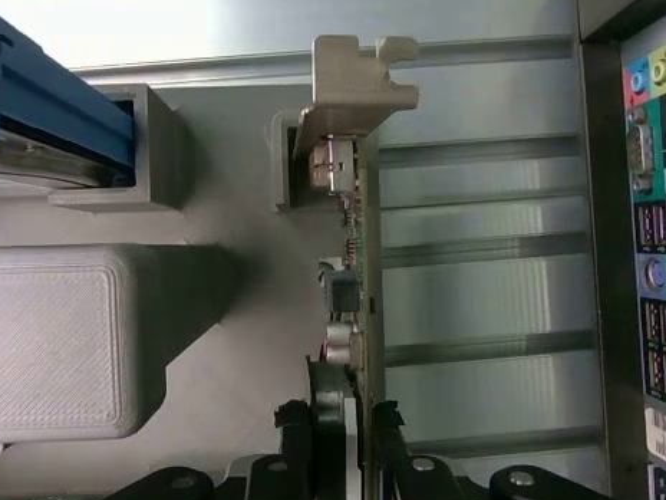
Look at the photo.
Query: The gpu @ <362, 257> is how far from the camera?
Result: 15.3 cm
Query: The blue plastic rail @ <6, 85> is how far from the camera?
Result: 10.4 cm
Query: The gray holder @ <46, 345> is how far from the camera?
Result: 7.9 cm
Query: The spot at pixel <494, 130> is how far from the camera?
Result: 22.9 cm
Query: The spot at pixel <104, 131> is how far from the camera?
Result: 15.5 cm
